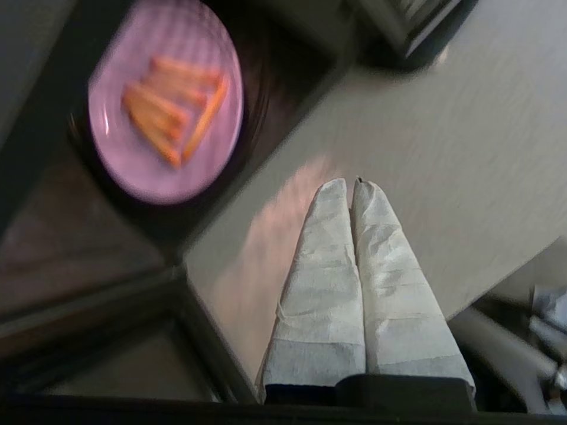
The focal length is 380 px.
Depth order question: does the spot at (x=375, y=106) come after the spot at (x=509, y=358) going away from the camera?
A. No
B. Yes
A
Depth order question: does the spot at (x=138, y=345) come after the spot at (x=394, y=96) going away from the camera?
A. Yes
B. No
A
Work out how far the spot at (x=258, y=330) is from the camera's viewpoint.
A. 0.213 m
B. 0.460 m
B
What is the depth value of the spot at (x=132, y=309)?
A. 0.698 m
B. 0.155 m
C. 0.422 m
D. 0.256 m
C
